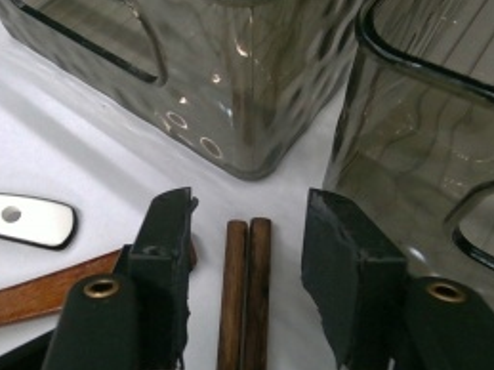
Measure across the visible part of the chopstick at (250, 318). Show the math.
Physical size ≈ 1.4 cm
Edges: (222, 317), (267, 319)
Size in the image = sqrt((267 - 222)^2 + (319 - 317)^2) = 45 px
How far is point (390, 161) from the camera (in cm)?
9.3
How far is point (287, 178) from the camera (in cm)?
14.7
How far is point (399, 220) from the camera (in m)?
0.11
